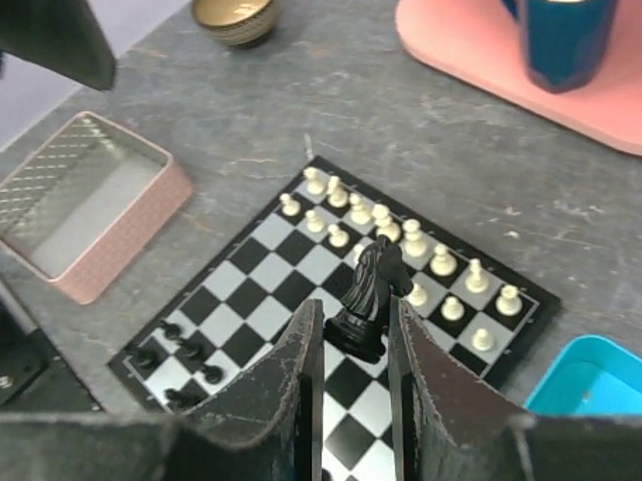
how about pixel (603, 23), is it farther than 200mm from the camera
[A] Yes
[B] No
A
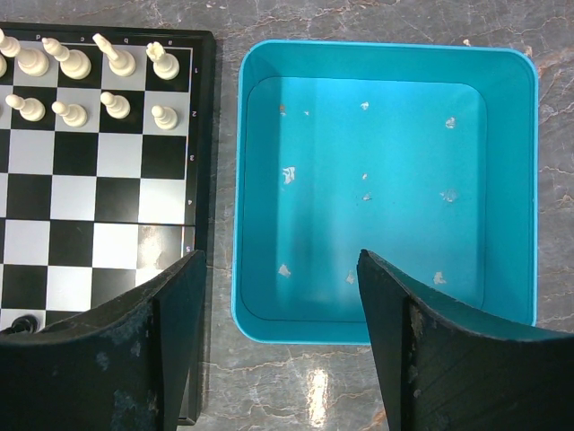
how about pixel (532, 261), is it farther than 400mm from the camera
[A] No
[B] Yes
A
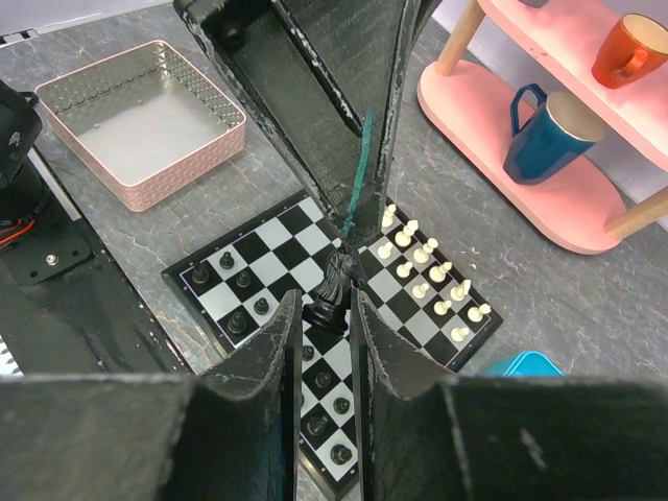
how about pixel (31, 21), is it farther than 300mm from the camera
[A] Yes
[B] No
A
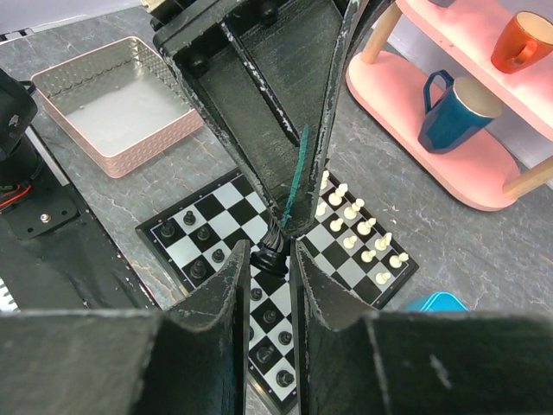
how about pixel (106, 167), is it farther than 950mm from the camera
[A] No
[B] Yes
A
